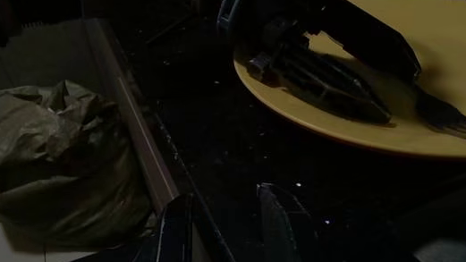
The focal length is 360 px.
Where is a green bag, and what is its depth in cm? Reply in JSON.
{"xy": [47, 162], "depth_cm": 92.6}
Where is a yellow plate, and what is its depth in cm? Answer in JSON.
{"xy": [446, 68], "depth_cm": 24.1}
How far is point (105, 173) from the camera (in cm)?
100.7
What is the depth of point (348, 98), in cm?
20.1
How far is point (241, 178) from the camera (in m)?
0.19
